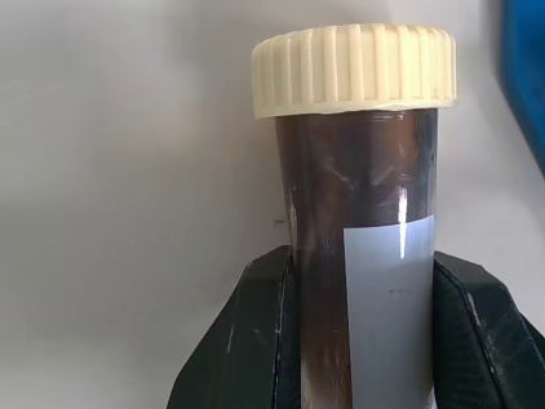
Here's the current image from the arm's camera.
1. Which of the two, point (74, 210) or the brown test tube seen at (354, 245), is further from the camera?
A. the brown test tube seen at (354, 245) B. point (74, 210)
B
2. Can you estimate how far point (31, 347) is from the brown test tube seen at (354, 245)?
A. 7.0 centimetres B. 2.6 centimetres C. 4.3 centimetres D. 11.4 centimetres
A
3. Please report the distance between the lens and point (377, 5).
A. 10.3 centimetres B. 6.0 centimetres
A
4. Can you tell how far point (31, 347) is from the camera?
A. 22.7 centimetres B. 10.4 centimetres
B
